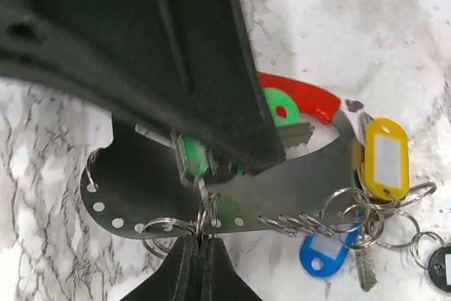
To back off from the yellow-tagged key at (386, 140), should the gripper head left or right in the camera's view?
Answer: Left
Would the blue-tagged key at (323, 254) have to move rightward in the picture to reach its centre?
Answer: No
